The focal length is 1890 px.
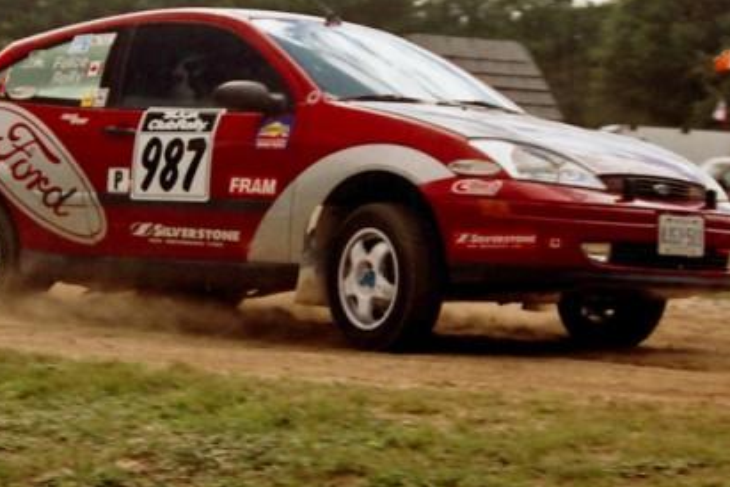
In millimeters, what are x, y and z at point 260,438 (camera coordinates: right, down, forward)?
(-337, 625, 6076)

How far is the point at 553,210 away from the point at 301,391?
227 cm

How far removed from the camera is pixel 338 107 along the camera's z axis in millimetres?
9307

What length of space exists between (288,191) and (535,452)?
389 centimetres

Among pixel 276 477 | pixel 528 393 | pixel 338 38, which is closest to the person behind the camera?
pixel 276 477

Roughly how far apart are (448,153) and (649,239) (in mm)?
1026

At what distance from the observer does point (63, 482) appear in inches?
229

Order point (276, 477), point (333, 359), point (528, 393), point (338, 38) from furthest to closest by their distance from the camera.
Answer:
1. point (338, 38)
2. point (333, 359)
3. point (528, 393)
4. point (276, 477)

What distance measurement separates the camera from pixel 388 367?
8117 mm

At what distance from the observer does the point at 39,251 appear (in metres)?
10.5

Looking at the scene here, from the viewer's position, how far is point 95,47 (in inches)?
417

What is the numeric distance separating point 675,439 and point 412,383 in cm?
177

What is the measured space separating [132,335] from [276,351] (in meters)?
1.08

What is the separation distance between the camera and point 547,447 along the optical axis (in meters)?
5.73

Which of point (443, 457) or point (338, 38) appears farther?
point (338, 38)

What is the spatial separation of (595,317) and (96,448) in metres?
4.73

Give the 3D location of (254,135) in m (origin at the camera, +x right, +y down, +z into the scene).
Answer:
(-0.56, -0.54, 9.56)

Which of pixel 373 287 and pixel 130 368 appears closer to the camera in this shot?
pixel 130 368

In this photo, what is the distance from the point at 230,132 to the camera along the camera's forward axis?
31.7 ft

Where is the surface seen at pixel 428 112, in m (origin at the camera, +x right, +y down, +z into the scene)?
(0.31, -0.64, 9.23)

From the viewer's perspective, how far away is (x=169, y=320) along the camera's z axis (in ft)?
35.1

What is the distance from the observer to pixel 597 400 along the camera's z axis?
6.78 meters

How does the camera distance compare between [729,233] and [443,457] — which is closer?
[443,457]
